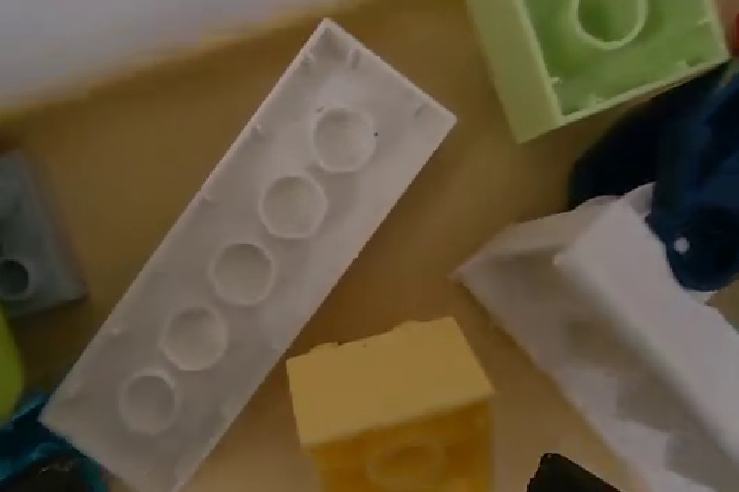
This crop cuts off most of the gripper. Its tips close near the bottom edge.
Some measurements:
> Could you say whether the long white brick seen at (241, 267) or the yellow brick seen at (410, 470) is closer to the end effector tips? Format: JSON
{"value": "yellow brick"}
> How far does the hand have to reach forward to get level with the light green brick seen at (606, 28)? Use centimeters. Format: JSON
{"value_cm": 3.8}
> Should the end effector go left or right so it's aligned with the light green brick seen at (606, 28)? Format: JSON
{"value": "right"}
